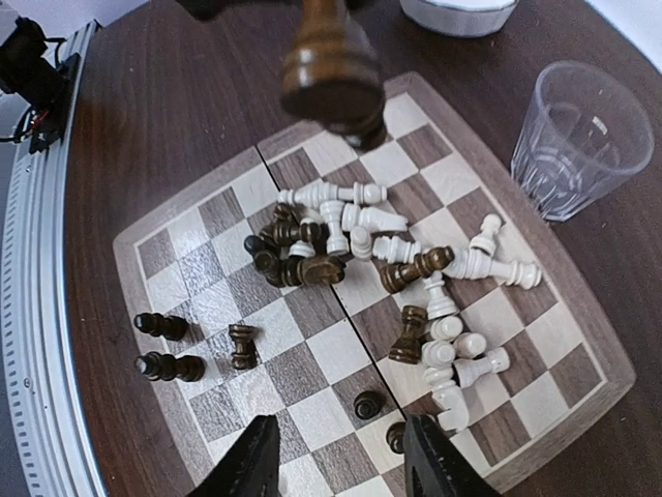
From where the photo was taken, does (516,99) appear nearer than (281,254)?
No

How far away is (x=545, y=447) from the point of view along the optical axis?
159 millimetres

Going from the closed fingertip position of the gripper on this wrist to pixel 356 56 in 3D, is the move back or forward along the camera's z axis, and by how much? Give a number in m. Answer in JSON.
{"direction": "back", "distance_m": 0.040}

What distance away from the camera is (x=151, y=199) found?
0.932ft

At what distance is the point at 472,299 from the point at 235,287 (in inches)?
5.81

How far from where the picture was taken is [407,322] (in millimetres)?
187

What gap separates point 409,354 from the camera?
6.95 inches

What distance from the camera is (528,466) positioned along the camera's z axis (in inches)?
6.20

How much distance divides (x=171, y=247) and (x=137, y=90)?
0.801 ft

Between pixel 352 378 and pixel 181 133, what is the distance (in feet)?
0.879

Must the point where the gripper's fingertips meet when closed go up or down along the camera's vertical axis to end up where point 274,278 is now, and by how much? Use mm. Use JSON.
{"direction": "up", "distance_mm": 36}

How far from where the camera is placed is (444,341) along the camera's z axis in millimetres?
168

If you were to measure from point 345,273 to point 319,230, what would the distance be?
3.1cm

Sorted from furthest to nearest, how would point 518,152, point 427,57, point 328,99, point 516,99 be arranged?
point 427,57 > point 516,99 > point 518,152 > point 328,99

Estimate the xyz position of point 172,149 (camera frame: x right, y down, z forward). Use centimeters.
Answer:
(-15.5, -9.1, 30.0)

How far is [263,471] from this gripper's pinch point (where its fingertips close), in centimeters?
2.6

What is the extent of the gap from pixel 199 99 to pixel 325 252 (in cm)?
22.7

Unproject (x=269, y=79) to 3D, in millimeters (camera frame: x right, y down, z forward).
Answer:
(-65, -161, 311)

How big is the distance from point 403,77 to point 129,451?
0.375m

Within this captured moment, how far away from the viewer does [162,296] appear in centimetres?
22.5

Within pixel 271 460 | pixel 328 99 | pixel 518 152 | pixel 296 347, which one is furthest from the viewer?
pixel 518 152

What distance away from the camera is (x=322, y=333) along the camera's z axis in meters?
0.202

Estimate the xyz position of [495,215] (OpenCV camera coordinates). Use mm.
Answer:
(103, -19, 211)

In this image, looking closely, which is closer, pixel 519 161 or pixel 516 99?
pixel 519 161

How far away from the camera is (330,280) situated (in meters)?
0.193

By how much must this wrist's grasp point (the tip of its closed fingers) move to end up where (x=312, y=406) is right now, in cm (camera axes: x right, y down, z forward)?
(-1.5, 3.8, 9.7)
